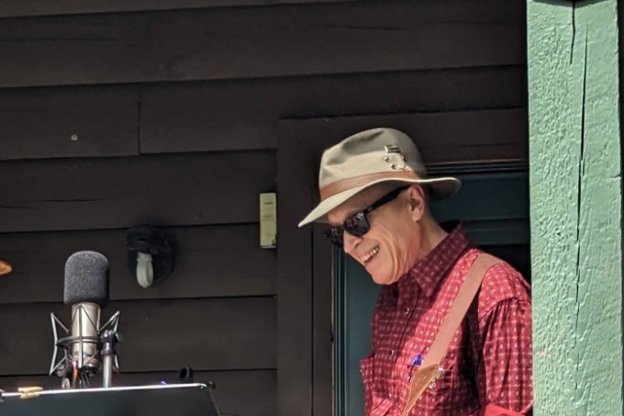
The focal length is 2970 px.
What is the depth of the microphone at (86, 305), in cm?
656.2
